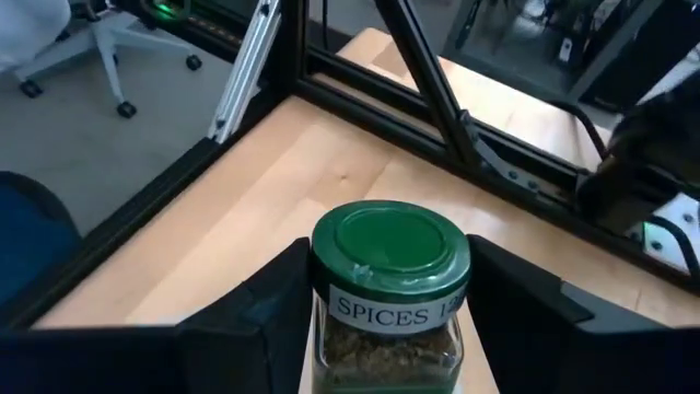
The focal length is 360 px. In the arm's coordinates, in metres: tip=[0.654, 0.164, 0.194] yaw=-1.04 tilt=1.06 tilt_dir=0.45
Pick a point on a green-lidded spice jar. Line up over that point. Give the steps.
Green-lidded spice jar: pixel (389, 287)
Spot straight below the gripper: (381, 257)
Gap right in the picture ≈ -0.003 m
Gap up in the picture ≈ -0.019 m
Picture right, in the arm's axes = (cos(yaw), sin(yaw)) = (cos(-1.04), sin(-1.04)) = (0.506, -0.862)
Picture up, in the arm's axes = (-sin(yaw), cos(yaw)) = (0.862, 0.506)
Move = gap right × picture right + gap up × picture up = -0.003 × (0.506, -0.862) + (-0.019) × (0.862, 0.506) = (-0.018, -0.007) m
Target = tip + move = (0.654, 0.164) + (-0.018, -0.007) = (0.636, 0.157) m
Distance to move = √((-0.018)² + (-0.007)²) = 0.019 m
Lined up already (within 0.02 m)? 0.019 < 0.02, so yes
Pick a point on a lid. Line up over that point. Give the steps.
Lid: pixel (389, 251)
Spot straight below the gripper: (381, 257)
Gap right in the picture ≈ -0.002 m
Gap up in the picture ≈ -0.008 m
Picture right, in the arm's axes = (cos(yaw), sin(yaw)) = (cos(-1.04), sin(-1.04)) = (0.506, -0.862)
Picture up, in the arm's axes = (-sin(yaw), cos(yaw)) = (0.862, 0.506)
Move = gap right × picture right + gap up × picture up = -0.002 × (0.506, -0.862) + (-0.008) × (0.862, 0.506) = (-0.008, -0.002) m
Target = tip + move = (0.654, 0.164) + (-0.008, -0.002) = (0.646, 0.162) m
Distance to move = √((-0.008)² + (-0.002)²) = 0.008 m
Lined up already (within 0.02 m)? 0.008 < 0.02, so yes
